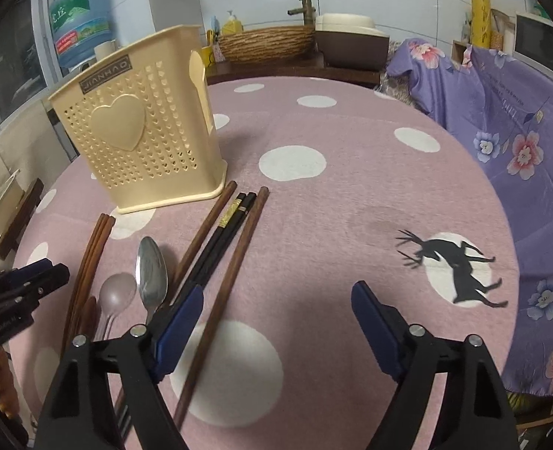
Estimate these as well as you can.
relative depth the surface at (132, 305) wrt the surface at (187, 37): 32 mm
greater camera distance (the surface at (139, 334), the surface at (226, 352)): The surface at (226, 352)
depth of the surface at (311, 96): 380 mm
